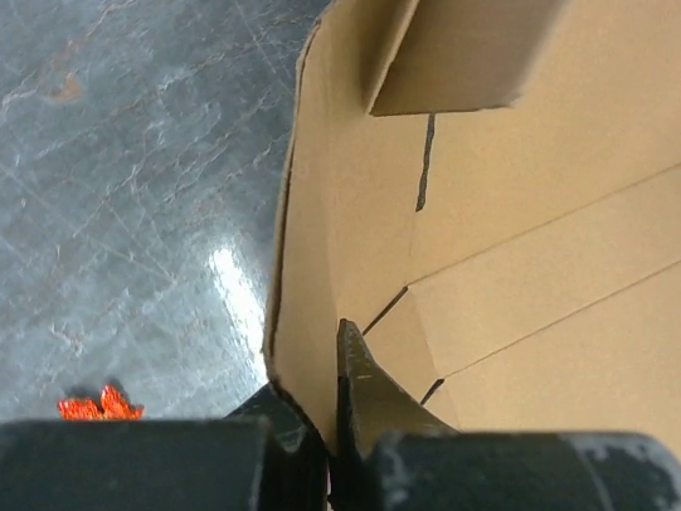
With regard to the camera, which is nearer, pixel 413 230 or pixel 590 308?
pixel 413 230

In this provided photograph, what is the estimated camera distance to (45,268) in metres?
0.280

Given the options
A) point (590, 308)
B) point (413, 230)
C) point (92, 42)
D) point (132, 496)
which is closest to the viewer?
point (132, 496)

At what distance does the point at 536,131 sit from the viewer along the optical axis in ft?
0.707

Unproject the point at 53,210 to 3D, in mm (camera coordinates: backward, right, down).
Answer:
(-276, -161, -25)

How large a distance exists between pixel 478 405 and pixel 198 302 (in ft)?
0.580

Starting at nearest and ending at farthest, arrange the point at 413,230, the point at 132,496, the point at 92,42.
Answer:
the point at 132,496
the point at 413,230
the point at 92,42

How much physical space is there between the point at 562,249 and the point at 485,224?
0.066 meters

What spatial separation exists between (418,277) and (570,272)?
0.100m

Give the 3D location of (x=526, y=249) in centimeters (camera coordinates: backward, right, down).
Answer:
(-28.5, 10.8, -0.3)

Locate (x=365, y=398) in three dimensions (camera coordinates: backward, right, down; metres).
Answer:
(-0.086, 0.004, 0.025)

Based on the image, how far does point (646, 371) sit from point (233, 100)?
0.306m

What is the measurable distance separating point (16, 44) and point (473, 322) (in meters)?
0.291

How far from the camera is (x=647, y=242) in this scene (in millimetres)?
303

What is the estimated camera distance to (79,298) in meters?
0.284

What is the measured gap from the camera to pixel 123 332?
0.947 feet

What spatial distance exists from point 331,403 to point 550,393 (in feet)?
0.850

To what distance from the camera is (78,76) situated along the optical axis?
268mm

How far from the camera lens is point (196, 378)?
29.7cm

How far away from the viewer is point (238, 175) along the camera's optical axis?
28.4cm

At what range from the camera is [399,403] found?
0.275 ft

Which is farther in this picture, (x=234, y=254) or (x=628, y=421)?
(x=628, y=421)

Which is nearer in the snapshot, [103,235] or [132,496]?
[132,496]
